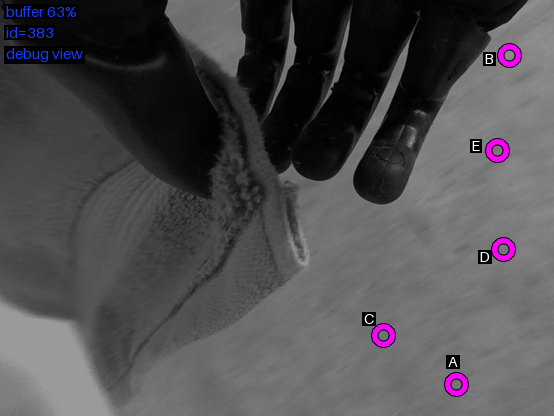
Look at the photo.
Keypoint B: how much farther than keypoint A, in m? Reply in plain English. Roughly 0.084 m farther from the camera.
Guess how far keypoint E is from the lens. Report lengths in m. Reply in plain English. Keypoint E sits about 0.537 m away.
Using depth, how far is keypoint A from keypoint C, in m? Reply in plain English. Looks like 0.118 m.
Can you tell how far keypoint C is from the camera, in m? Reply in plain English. Around 0.505 m.
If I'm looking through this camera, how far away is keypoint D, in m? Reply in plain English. Maybe 0.508 m.
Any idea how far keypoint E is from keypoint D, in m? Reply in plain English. Close to 0.156 m.
